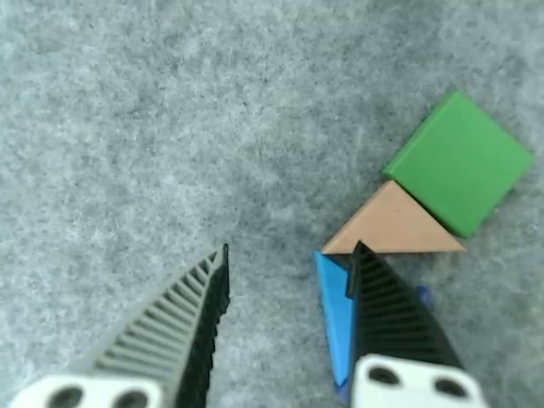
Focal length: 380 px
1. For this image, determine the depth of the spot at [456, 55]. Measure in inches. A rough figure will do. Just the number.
5
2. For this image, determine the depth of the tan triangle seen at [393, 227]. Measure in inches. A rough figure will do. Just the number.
5
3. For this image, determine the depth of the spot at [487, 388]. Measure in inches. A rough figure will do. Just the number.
5
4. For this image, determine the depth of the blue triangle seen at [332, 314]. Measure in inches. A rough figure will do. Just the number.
5
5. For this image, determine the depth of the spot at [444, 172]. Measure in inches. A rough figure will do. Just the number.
5
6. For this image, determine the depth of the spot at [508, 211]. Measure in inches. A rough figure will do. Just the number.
5
